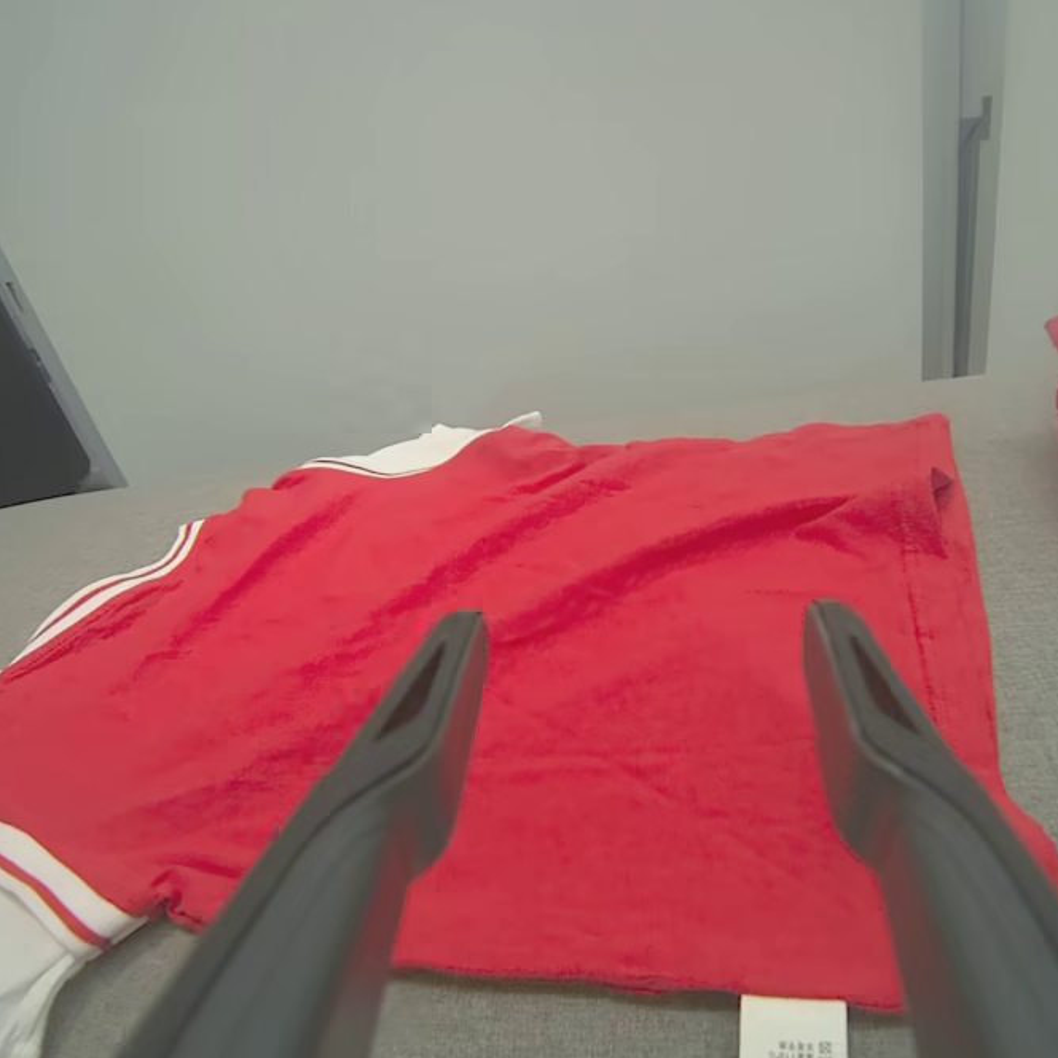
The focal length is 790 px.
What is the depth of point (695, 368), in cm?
82.0
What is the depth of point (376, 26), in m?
0.683
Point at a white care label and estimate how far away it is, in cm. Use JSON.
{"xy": [795, 1028], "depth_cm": 18.3}
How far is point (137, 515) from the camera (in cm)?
52.0
